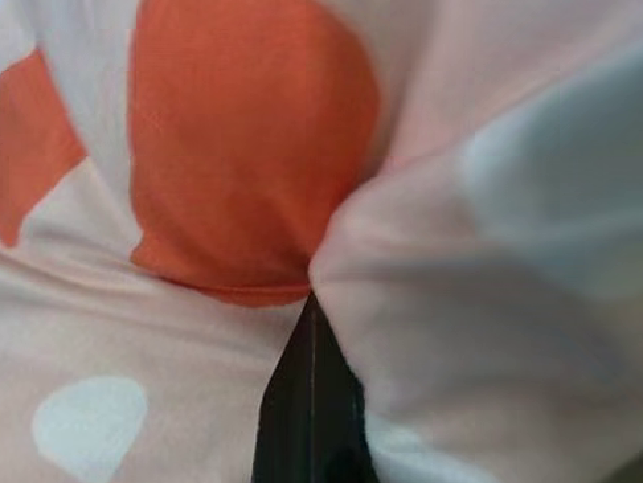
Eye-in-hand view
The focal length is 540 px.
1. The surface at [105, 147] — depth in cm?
Approx. 9 cm
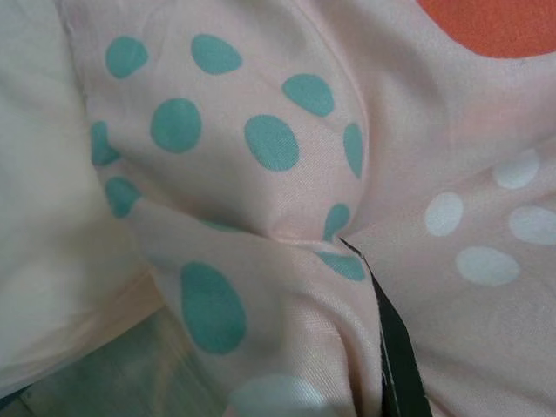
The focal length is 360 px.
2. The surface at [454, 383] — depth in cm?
Approx. 8 cm
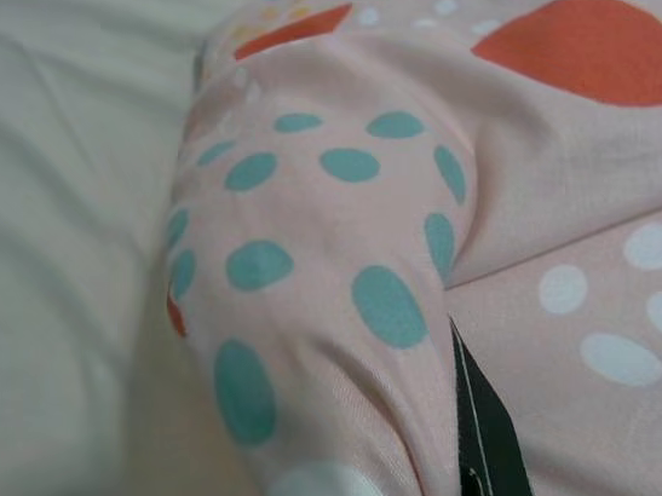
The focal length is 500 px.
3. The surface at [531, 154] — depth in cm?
Approx. 12 cm
